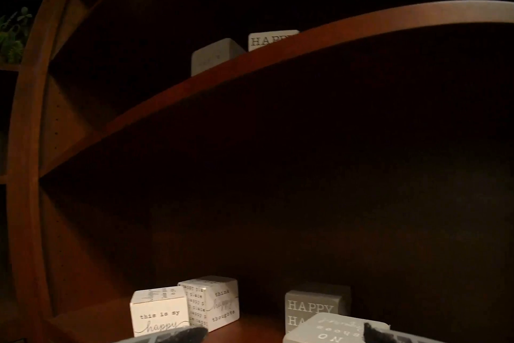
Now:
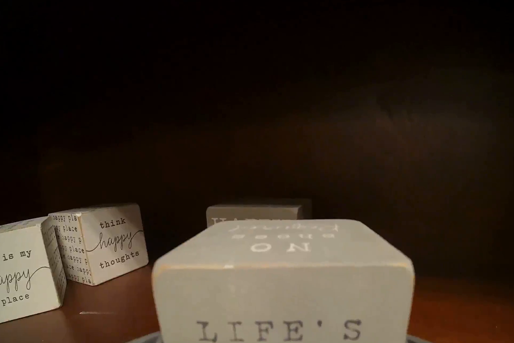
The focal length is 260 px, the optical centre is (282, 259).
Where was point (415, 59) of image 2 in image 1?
[426, 189]
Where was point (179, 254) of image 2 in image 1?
[287, 337]
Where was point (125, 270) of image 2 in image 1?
[226, 323]
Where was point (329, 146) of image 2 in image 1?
[365, 248]
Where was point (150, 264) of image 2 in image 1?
[240, 318]
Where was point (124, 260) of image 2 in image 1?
[226, 316]
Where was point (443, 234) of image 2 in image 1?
[448, 312]
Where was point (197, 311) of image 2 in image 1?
out of view
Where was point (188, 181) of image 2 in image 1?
[268, 262]
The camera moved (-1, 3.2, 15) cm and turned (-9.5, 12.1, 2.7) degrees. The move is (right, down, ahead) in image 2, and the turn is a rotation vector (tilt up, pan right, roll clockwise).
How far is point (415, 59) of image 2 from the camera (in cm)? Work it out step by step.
In image 1: (426, 189)
Lens distortion: too large to triangulate
Depth by eye ≈ 23.5 cm
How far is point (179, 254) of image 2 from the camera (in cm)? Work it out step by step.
In image 1: (287, 337)
Lens distortion: small
With the camera's turn undone = (287, 337) rotated by (9.5, -12.1, -2.7) degrees = (235, 294)
Shift in x = 235 − 179 = 56 px
Pixels from centre = 235 − 282 = -47 px
Depth = (focal length × move right − pixels from centre × move ahead) / shift = (260 × (-1) − (-47) × 15) / 56 = (-260 − (-705)) / 56 = 445 / 56 = 7.9 cm
